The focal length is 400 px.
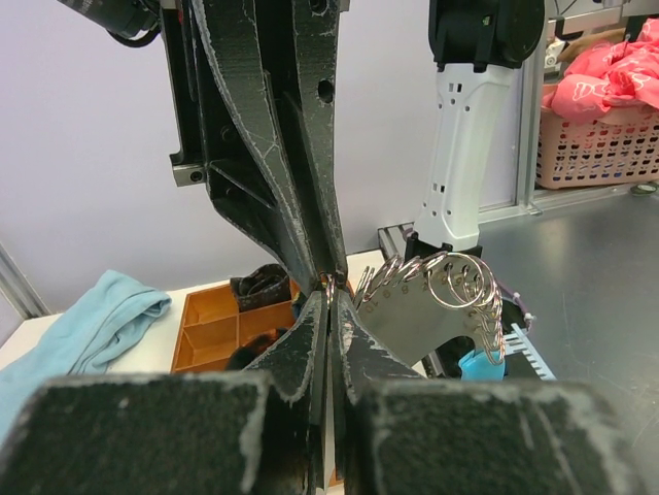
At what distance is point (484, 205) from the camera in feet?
2.680

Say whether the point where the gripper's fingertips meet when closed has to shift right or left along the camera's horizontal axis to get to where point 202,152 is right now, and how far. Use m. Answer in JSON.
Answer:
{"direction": "left", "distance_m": 0.063}

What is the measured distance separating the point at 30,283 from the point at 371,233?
0.693 m

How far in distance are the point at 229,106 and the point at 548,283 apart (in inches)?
23.12

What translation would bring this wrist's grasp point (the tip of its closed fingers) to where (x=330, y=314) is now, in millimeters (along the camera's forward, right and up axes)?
(-29, 1, -1)

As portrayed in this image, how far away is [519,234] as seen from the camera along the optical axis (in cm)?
72.7

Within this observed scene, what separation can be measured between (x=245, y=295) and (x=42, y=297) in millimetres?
509

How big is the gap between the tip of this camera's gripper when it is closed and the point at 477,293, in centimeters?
6.1

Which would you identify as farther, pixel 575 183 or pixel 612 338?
pixel 575 183

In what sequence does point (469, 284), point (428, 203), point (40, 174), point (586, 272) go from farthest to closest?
point (40, 174), point (586, 272), point (428, 203), point (469, 284)

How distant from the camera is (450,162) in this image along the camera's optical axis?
425 mm

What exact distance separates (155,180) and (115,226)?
127 mm

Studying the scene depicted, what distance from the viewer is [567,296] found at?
0.570 meters

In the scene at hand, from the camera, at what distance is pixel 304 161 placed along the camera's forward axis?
163 mm

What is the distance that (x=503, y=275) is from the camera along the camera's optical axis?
0.634 metres

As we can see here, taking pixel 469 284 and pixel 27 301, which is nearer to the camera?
pixel 469 284

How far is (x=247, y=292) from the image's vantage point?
2.032 ft

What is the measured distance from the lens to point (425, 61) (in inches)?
26.71

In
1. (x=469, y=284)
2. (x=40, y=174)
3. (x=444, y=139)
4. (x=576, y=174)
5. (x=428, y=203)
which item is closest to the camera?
(x=469, y=284)

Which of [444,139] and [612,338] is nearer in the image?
[444,139]

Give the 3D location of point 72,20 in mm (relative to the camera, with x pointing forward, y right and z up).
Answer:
(590, -391, 336)

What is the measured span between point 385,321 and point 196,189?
0.661 metres

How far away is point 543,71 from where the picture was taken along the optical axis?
0.688 m

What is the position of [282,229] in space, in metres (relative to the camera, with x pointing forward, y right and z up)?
(0.165, -0.022, 0.007)

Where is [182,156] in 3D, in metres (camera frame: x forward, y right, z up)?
(0.194, -0.074, 0.044)

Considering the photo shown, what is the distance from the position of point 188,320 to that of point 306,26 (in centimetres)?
54.2

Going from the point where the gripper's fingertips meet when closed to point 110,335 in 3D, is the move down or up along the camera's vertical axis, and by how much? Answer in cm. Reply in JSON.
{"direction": "down", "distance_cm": 11.8}
